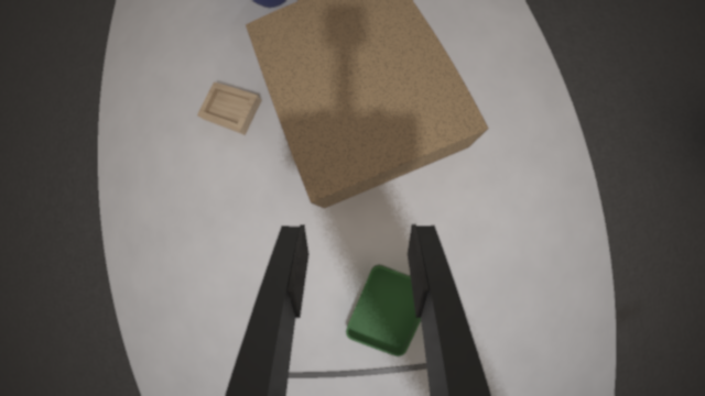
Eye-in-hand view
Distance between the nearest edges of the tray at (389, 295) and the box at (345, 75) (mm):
92
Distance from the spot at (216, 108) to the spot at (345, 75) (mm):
215
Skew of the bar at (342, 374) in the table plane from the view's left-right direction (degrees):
6
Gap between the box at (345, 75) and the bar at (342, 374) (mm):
222
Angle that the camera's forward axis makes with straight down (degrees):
7
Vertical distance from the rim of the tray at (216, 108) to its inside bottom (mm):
11
